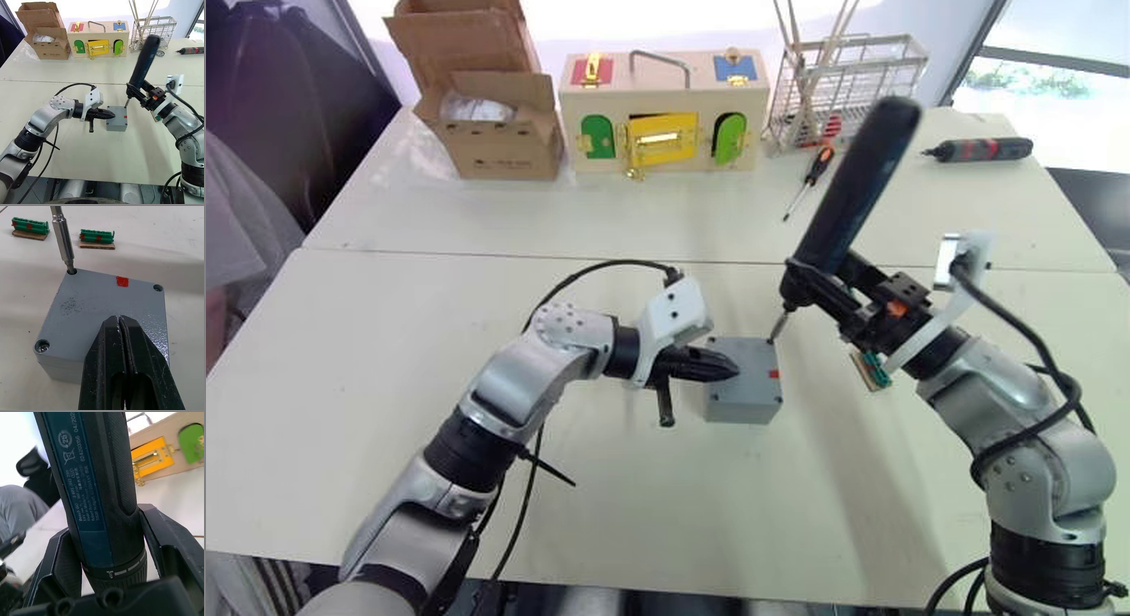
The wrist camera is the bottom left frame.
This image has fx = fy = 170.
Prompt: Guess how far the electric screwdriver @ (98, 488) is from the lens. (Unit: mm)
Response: Looks like 63 millimetres.

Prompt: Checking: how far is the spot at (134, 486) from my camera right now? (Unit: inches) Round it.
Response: Its depth is about 3 inches.

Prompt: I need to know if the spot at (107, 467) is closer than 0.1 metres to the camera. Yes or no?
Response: yes

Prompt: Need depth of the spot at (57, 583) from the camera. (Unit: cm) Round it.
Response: Estimated at 6 centimetres.

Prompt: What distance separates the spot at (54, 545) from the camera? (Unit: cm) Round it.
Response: 7 centimetres.

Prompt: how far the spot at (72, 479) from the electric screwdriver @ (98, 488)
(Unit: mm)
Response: Estimated: 11 millimetres.

